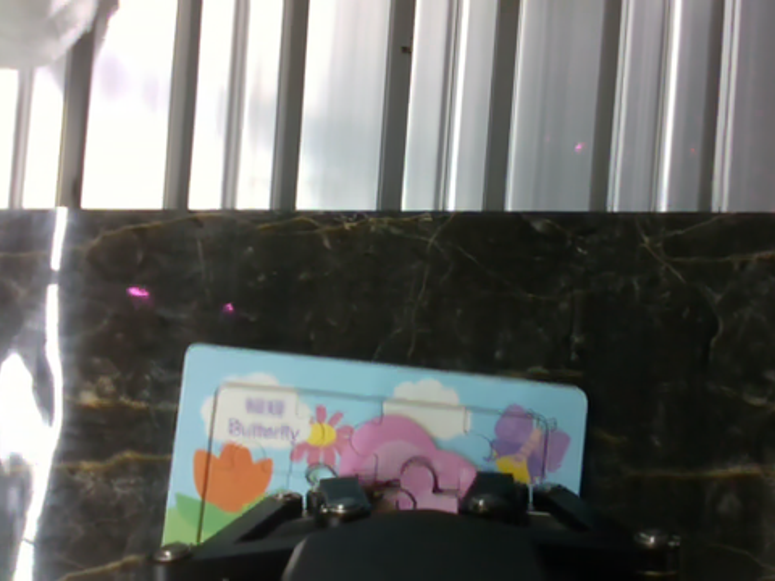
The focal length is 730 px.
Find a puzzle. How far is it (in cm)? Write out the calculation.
Location: (291, 420)
Endpoints: (177, 442), (578, 486)
Size in pixels = √((578 - 177)² + (486 - 442)²) = 403 px
Physical size ≈ 14.7 cm
Depth = focal length × physical size / size in pixels = 730 × 14.7 / 403 = 26.6 cm
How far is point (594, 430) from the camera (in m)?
0.271
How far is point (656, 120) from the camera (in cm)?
27.5
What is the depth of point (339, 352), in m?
0.271
